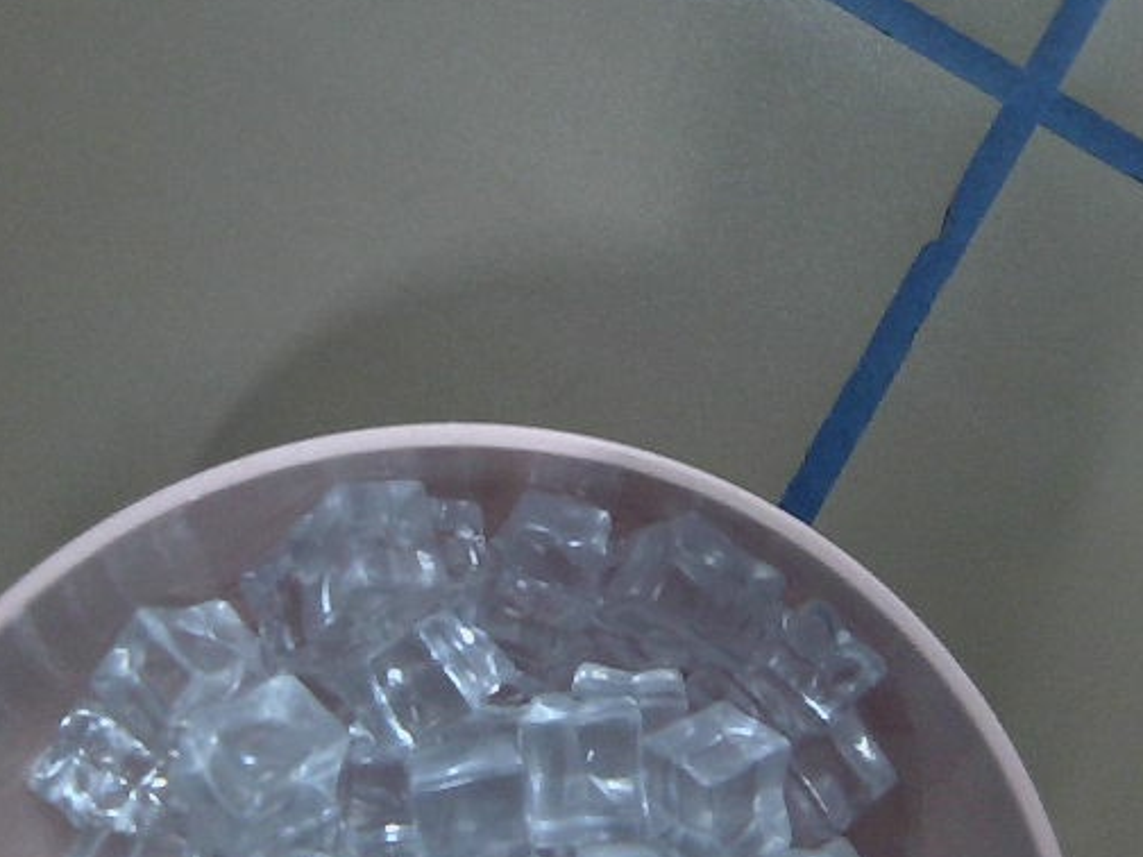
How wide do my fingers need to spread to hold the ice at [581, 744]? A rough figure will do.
About 2 centimetres across.
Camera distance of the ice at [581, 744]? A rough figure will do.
The ice at [581, 744] sits about 20 centimetres away.
